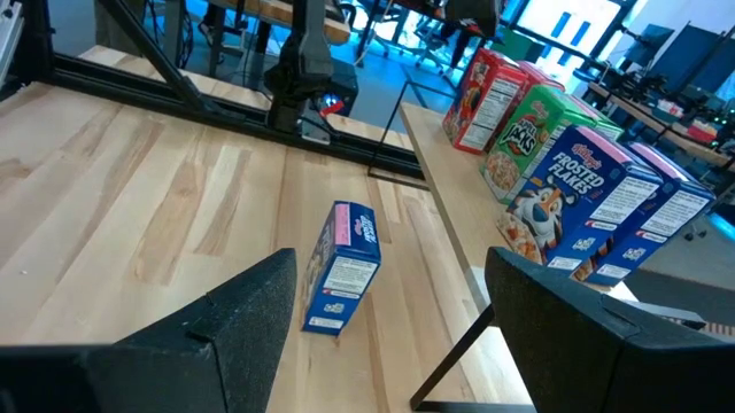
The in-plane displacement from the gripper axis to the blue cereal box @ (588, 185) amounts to 16.7 cm to the right and 3.4 cm down.
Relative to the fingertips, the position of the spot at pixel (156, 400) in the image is lower.
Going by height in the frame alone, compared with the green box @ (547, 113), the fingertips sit lower.
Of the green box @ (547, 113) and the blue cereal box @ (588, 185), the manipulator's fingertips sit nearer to the blue cereal box.
